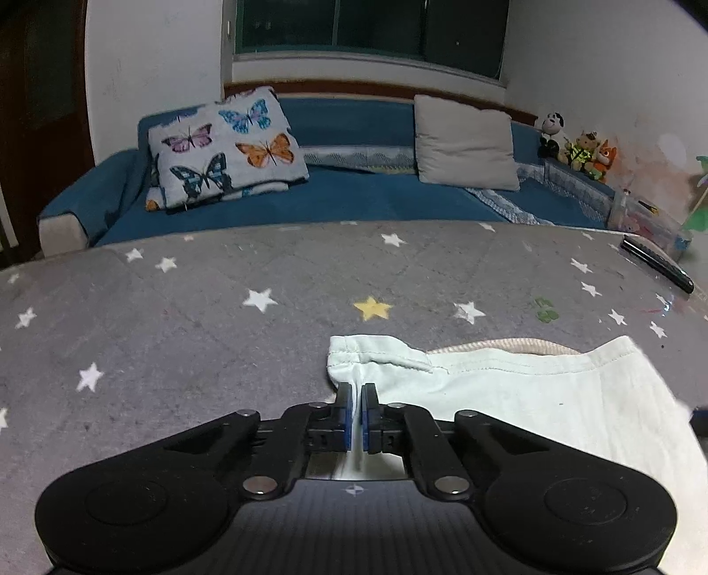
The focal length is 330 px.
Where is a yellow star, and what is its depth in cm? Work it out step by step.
Location: (373, 308)
Edge pixels: (358, 309), (391, 306)
Size in pixels = √((391 - 358)² + (309 - 306)²) = 33 px
Real size ≈ 2.5 cm
Depth = focal length × real size / size in pixels = 330 × 2.5 / 33 = 25.0 cm
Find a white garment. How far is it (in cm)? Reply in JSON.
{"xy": [531, 398], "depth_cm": 18.2}
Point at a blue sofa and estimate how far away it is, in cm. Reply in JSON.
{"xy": [354, 195], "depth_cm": 125.7}
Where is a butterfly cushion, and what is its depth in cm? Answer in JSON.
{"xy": [226, 151], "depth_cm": 110.6}
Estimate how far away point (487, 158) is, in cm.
148.3
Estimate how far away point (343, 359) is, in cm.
19.0
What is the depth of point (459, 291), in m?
0.264
